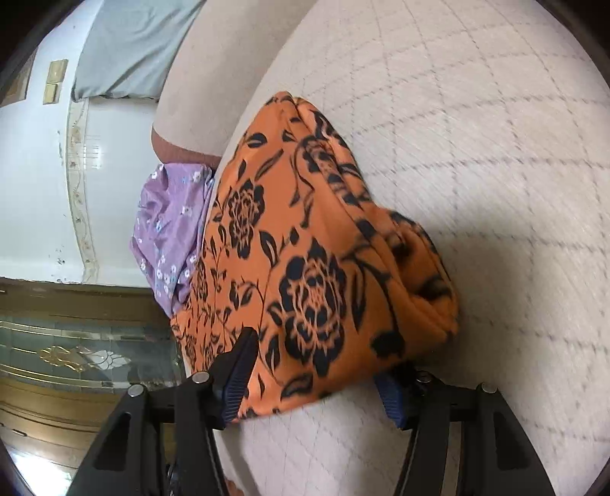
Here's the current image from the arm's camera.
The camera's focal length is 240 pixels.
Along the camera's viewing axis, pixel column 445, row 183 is 9.0 cm out.
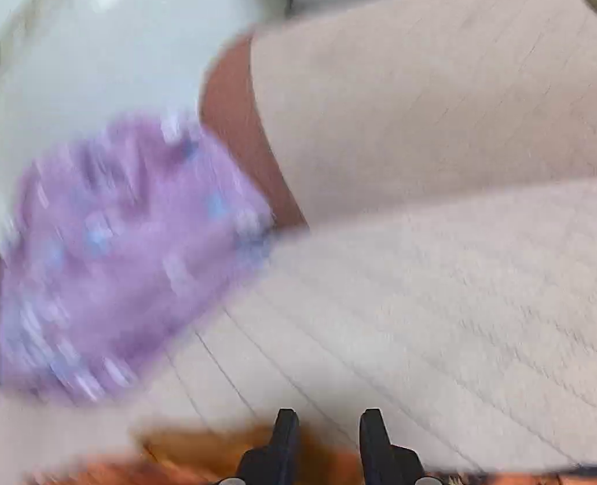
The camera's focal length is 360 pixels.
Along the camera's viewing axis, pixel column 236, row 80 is 35.3 cm out.
